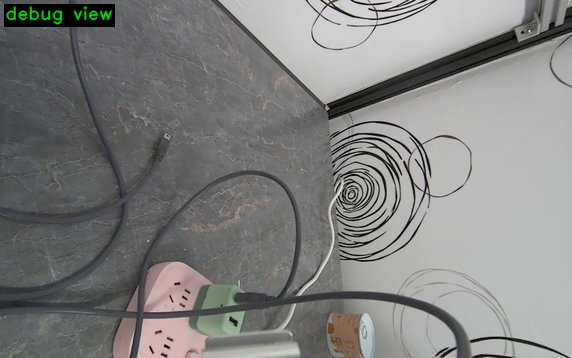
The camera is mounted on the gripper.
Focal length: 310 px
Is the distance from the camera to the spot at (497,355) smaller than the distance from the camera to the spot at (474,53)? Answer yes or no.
Yes
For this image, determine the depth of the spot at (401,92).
~75.3 centimeters
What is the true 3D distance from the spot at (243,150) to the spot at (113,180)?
~21.4 centimeters
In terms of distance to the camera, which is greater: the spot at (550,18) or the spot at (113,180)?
The spot at (550,18)
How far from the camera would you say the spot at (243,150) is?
~45.9 centimeters
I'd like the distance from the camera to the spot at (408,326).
~63.7 centimeters
